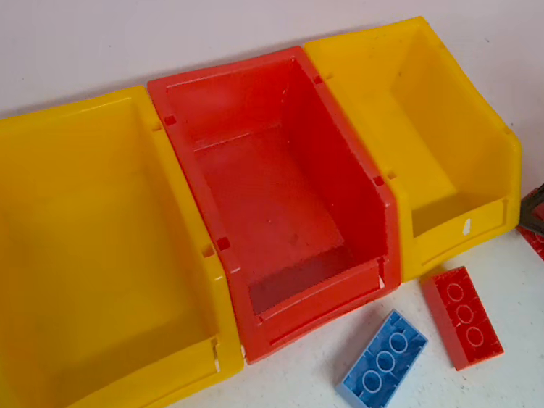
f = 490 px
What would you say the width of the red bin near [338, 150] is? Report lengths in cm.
Around 12.1 cm across.
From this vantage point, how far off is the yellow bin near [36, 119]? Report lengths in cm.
30.0 cm or so.
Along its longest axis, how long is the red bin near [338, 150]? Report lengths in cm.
18.2 cm end to end.
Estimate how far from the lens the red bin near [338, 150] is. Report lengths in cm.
Estimated at 35.2 cm.
